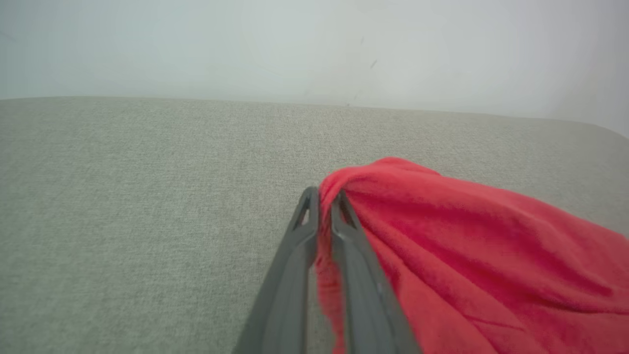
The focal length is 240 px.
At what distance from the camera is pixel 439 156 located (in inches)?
10.09

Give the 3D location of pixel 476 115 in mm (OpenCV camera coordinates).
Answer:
(243, -108, 356)

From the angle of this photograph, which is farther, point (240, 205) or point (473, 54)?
point (473, 54)

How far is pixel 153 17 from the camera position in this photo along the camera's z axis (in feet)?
1.106

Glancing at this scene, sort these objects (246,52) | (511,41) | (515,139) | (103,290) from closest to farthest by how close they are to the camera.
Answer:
(103,290) < (515,139) < (246,52) < (511,41)

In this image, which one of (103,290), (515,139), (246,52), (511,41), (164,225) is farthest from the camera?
(511,41)

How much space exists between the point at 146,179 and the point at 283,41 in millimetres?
328

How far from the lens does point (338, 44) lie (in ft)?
1.335

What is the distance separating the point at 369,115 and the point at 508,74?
1.372ft

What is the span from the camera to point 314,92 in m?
0.464

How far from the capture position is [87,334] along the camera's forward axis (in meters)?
0.108

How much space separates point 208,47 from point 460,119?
1.323ft

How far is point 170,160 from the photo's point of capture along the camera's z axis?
0.626 feet

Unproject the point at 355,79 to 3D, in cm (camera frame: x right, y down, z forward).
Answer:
(7.6, -20.6, 45.7)

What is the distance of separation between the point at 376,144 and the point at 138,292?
22.8 centimetres

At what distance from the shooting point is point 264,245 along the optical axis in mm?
153

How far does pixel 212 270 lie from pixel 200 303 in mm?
19

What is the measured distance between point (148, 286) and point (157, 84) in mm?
409

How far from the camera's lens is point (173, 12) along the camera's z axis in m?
0.337

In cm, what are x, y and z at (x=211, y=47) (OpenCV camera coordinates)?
(-17.0, -22.6, 38.0)

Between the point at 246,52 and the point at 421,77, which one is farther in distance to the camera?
the point at 421,77

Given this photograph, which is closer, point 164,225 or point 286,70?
point 164,225

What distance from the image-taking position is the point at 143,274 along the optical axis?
0.130 metres
